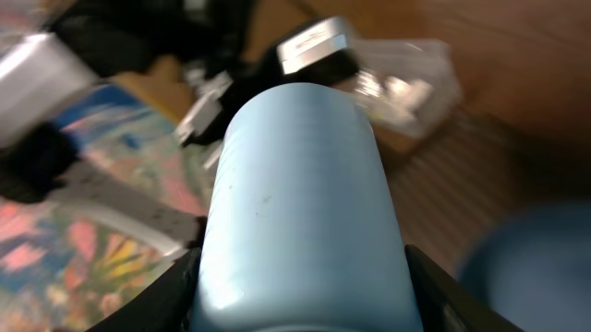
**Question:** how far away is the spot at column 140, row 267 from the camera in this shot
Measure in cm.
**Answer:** 124.6cm.

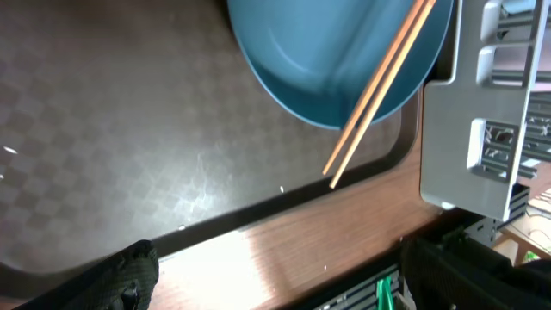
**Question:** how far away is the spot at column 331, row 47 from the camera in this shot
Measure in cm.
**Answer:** 25.5cm.

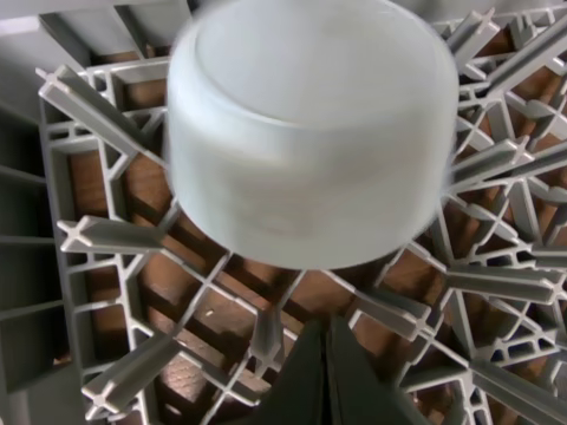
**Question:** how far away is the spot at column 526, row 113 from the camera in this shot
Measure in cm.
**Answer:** 21.9cm.

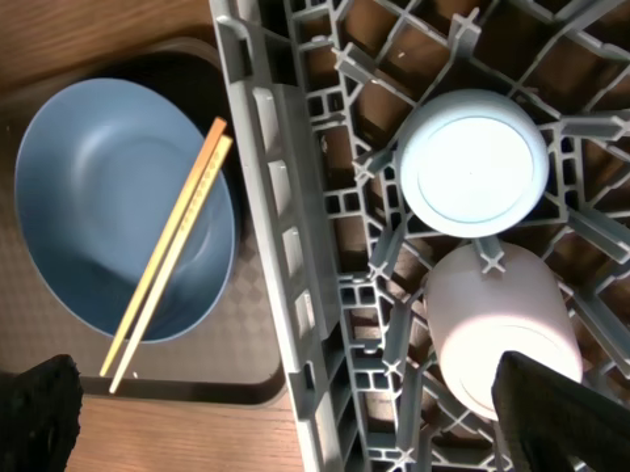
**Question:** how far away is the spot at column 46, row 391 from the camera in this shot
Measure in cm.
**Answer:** 7.8cm.

